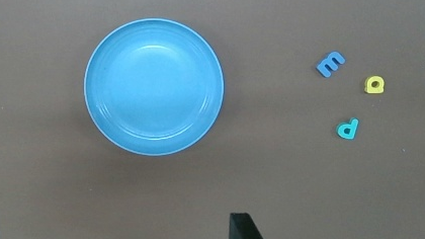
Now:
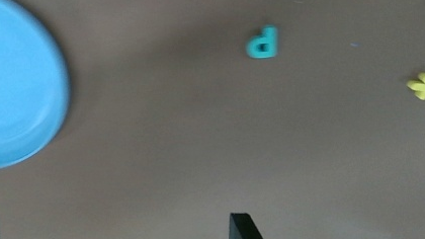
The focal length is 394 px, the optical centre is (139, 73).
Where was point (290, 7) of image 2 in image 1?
[371, 111]
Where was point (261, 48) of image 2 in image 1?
[346, 131]
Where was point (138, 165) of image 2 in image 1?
[232, 190]
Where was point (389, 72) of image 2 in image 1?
[422, 177]
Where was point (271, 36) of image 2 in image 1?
[354, 125]
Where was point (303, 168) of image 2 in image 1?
[347, 233]
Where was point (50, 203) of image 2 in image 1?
[155, 200]
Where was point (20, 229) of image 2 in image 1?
[121, 215]
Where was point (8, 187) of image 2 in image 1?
[131, 177]
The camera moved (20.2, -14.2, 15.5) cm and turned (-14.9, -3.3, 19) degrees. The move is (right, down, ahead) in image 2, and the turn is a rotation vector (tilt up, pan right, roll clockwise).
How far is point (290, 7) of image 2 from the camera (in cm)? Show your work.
In image 1: (371, 111)
Lens distortion: small
With the camera's turn undone = (371, 111) rotated by (14.9, 3.3, -19) degrees = (394, -79)
Parallax in x = 394 - 290 = 104 px
Pixels from centre = 394 - 139 = 255 px
Depth = (focal length · move right - pixels from centre · move ahead) / parallax = (394 · 20.2 - 255 · 15.5) / 104 = (7958.8 - 3952.5) / 104 = 4006.3 / 104 = 38.5 cm
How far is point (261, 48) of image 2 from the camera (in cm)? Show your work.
In image 1: (346, 131)
Lens distortion: small
With the camera's turn undone = (346, 131) rotated by (14.9, 3.3, -19) degrees = (371, -48)
Parallax in x = 371 - 261 = 110 px
Pixels from centre = 371 - 139 = 232 px
Depth = (focal length · move right - pixels from centre · move ahead) / parallax = (394 · 20.2 - 232 · 15.5) / 110 = (7958.8 - 3596) / 110 = 4362.8 / 110 = 39.7 cm
